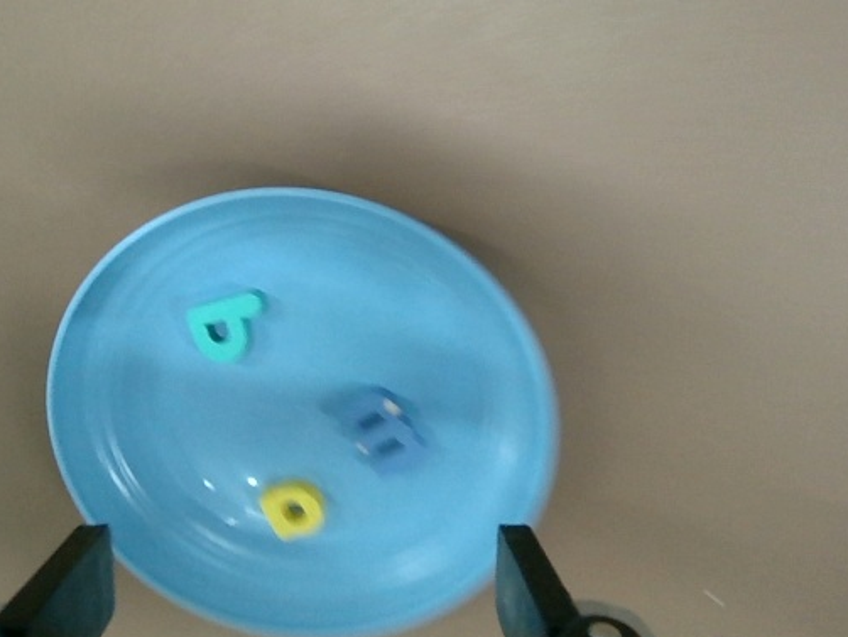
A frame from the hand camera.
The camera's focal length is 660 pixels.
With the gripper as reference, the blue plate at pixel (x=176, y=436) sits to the left.
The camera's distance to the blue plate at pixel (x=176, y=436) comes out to 28 cm.
